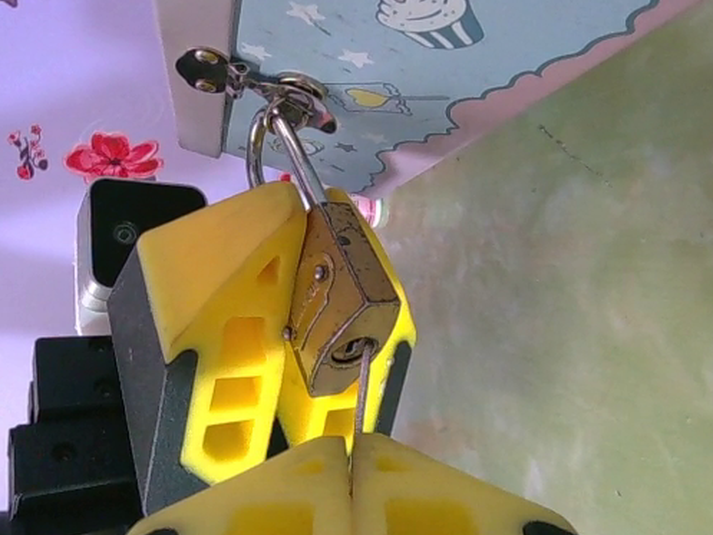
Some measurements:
When the surface at (244, 284) and the surface at (491, 380) are compared by distance to the camera, the closer is the surface at (244, 284).
When the surface at (584, 198) and the surface at (172, 215) are compared by distance to the camera, the closer is the surface at (584, 198).
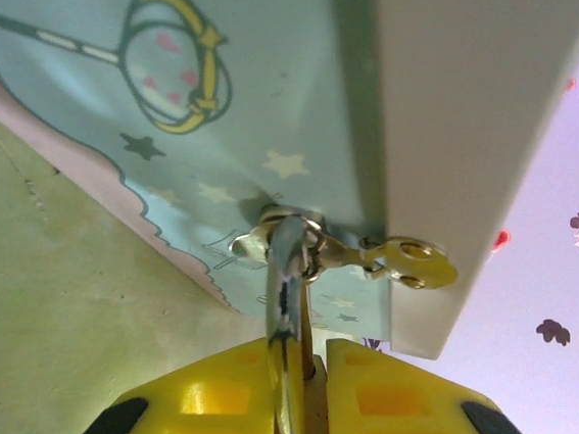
When the surface at (570, 431) and the surface at (206, 180) are compared by distance to the camera, the closer is the surface at (206, 180).
